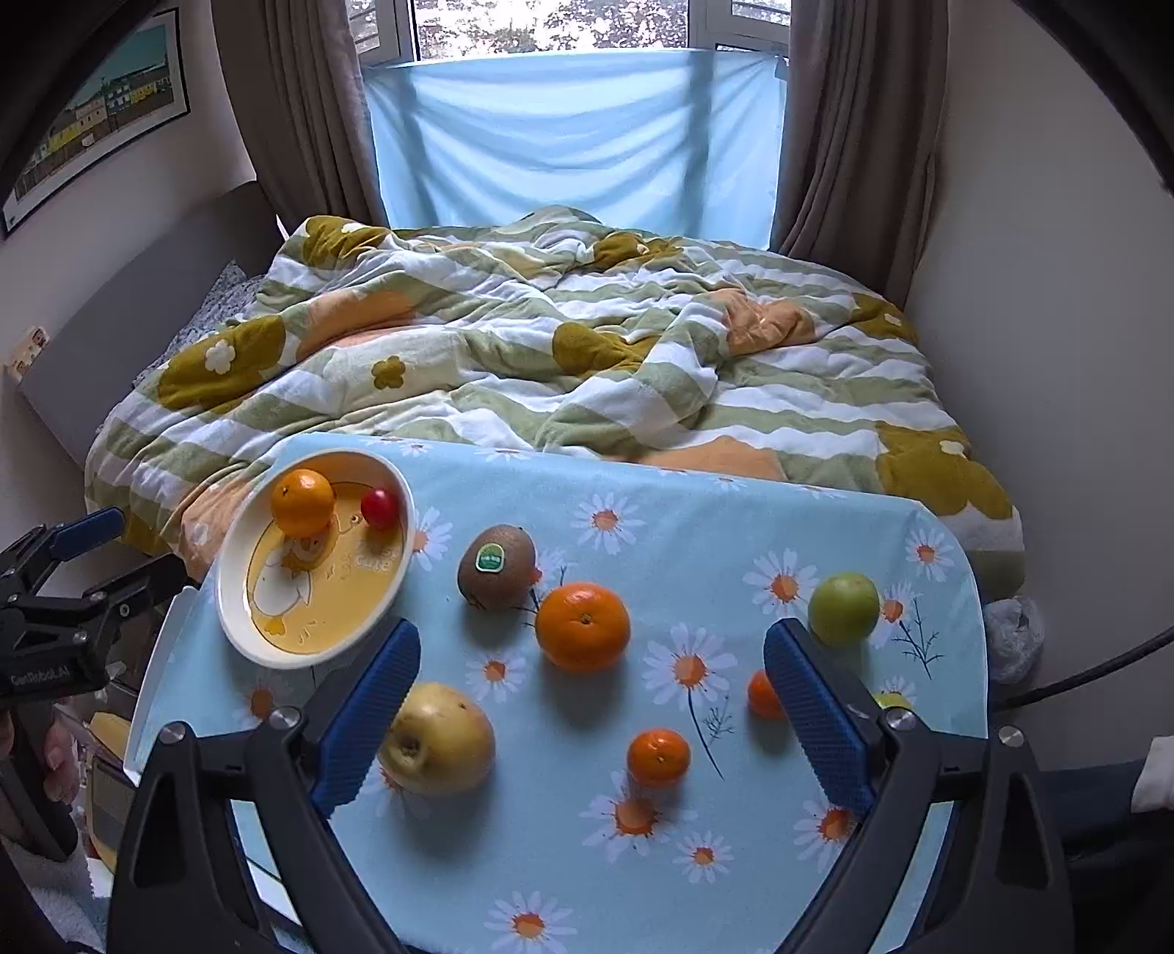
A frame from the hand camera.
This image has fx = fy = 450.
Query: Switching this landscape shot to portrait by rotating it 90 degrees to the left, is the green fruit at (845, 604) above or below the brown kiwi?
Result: above
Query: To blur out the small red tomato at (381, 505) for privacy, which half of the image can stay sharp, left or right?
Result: right
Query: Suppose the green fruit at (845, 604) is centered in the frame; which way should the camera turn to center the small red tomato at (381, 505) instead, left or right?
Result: left
